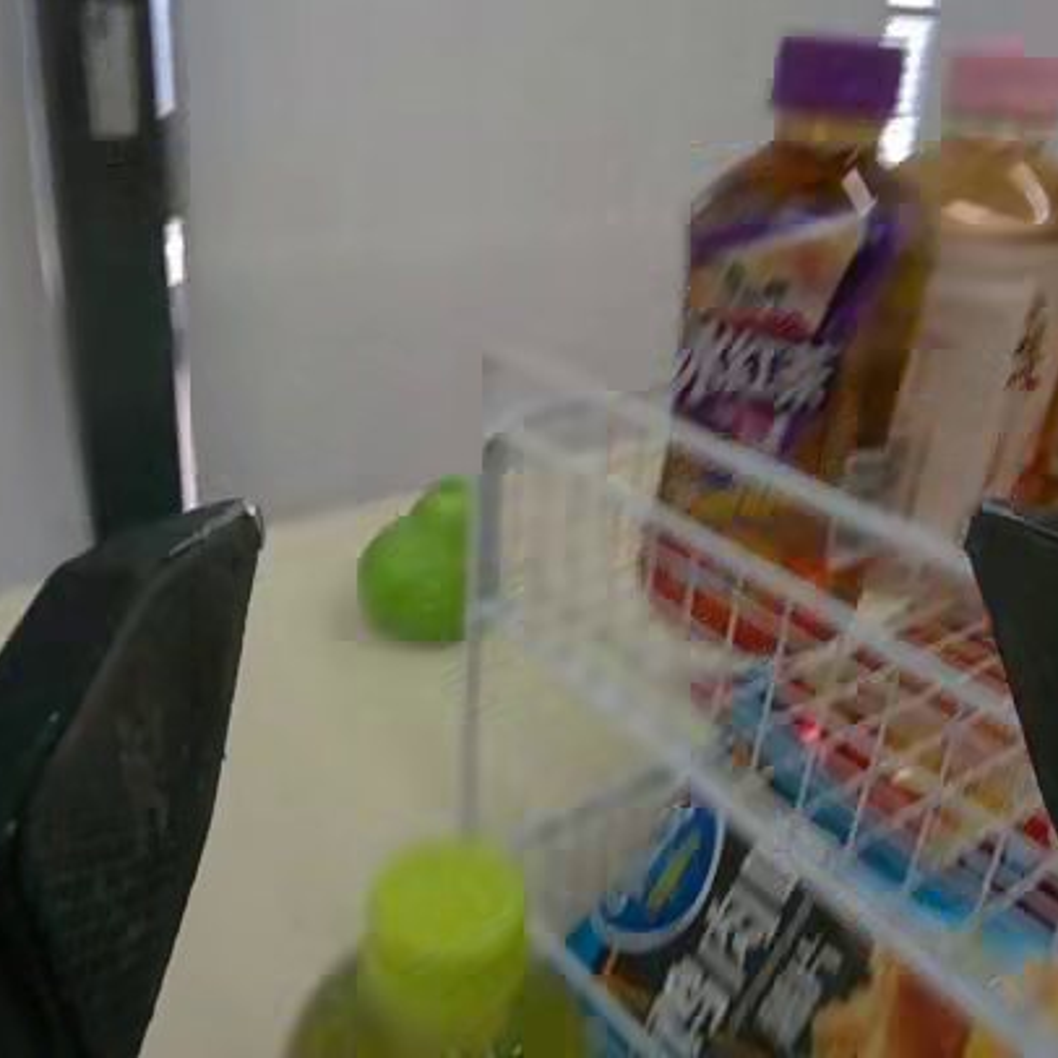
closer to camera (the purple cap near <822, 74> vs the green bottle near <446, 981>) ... The green bottle
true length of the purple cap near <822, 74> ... 0.03 m
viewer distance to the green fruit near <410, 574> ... 0.52 m
